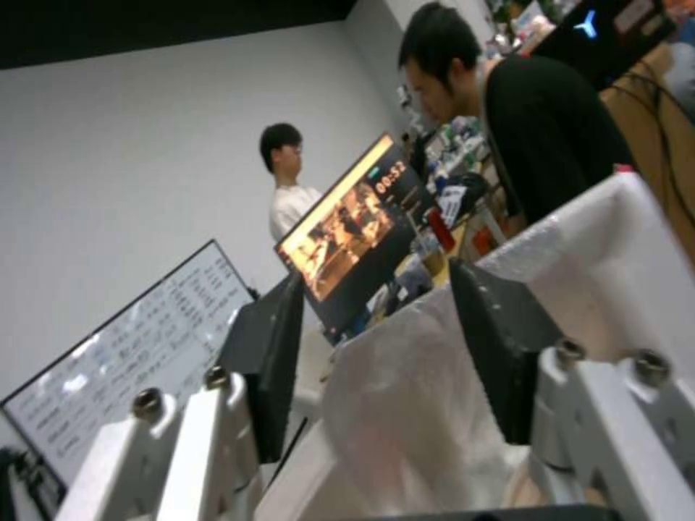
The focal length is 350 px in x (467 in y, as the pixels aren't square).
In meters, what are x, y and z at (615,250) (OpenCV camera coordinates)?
(0.185, -0.007, 0.240)

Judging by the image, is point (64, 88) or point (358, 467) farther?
point (64, 88)

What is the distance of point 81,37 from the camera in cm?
291.3

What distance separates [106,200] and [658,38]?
3254 mm

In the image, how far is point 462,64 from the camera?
3.538 ft

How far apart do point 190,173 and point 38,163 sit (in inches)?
41.70

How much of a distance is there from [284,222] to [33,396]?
150.2 cm

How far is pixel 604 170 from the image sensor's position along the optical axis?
0.945 m

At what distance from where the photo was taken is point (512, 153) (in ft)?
3.283

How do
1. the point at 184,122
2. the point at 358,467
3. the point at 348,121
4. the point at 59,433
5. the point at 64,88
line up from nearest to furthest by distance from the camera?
the point at 358,467 → the point at 59,433 → the point at 64,88 → the point at 184,122 → the point at 348,121

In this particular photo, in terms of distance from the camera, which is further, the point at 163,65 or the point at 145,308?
the point at 163,65

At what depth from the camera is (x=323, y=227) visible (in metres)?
1.461

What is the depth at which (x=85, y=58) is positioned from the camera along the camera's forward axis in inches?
117.46

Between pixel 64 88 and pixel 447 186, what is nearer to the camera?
pixel 447 186

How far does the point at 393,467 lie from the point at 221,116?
382.0 centimetres

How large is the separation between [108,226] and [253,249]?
3.797 ft

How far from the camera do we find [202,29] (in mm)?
3890

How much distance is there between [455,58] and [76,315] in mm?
2492

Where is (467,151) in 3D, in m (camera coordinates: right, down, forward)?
(0.799, -0.555, 2.322)

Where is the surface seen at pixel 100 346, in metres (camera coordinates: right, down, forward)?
(-1.490, 0.376, 2.138)

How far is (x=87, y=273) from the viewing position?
7.862 ft

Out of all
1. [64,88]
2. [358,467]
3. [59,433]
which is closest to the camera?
[358,467]

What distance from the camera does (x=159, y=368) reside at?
7.526 feet
